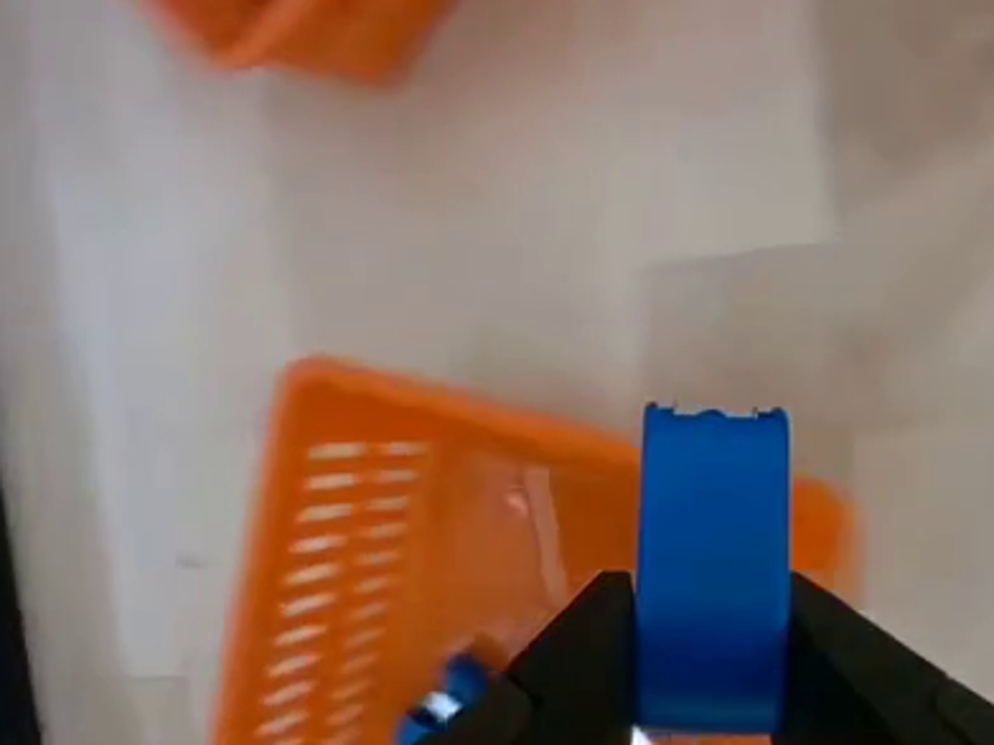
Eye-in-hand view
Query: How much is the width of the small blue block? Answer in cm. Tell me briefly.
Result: The small blue block: about 1.6 centimeters.
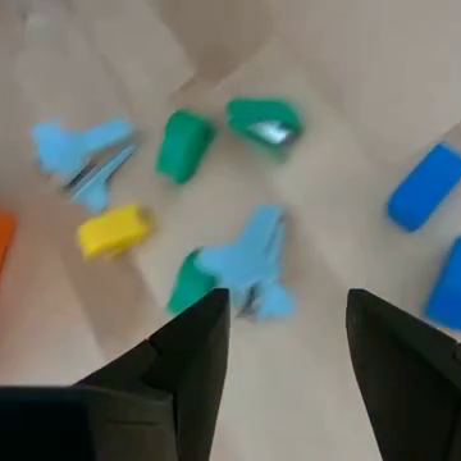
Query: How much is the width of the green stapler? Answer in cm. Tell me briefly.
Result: The green stapler: about 2.5 centimeters.
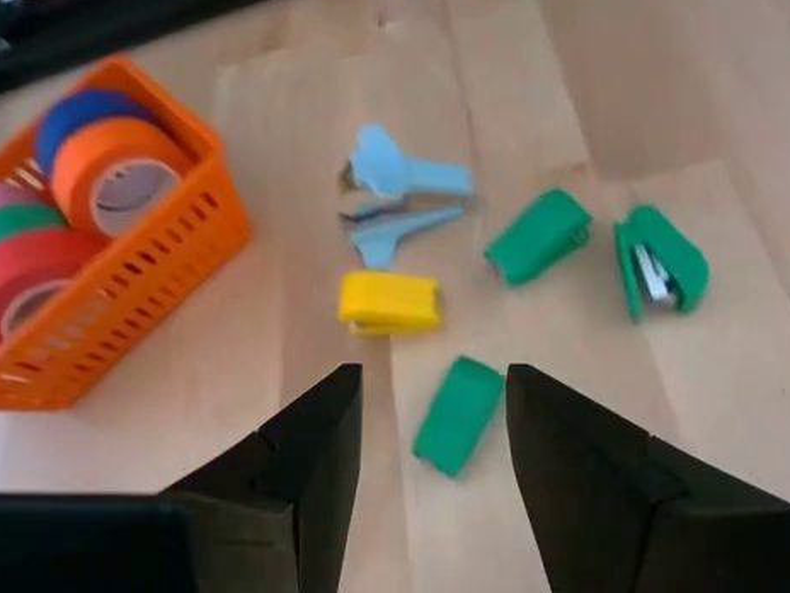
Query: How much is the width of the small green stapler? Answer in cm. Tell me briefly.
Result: The small green stapler: about 1.9 centimeters.
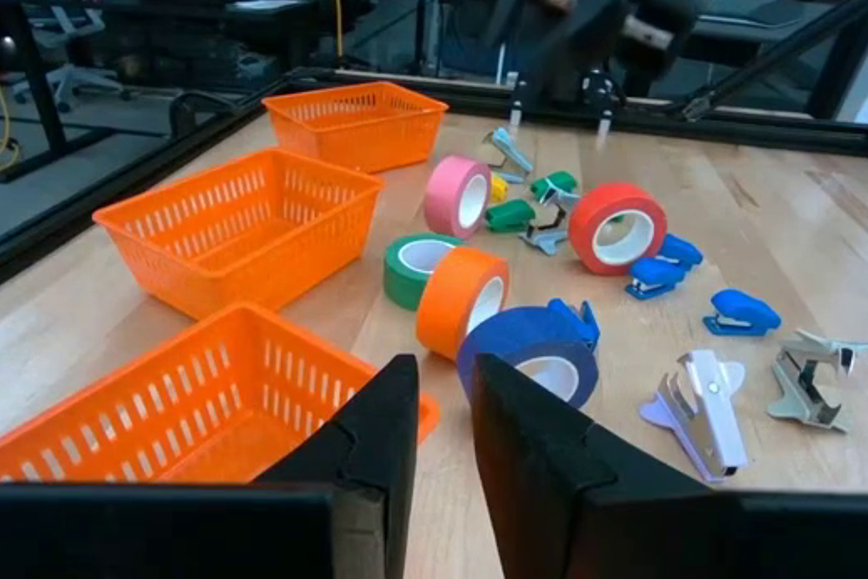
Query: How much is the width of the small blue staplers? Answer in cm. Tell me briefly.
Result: The small blue staplers: about 2.7 centimeters.
